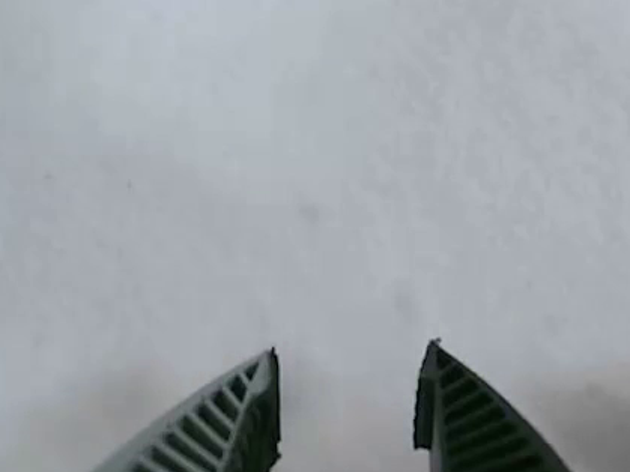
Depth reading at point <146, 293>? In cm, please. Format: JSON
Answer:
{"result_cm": 17.1}
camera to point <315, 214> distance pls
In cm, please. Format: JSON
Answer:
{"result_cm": 17.0}
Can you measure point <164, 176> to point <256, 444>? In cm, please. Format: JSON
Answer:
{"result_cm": 8.3}
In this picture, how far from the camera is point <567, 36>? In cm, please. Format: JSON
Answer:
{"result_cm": 17.0}
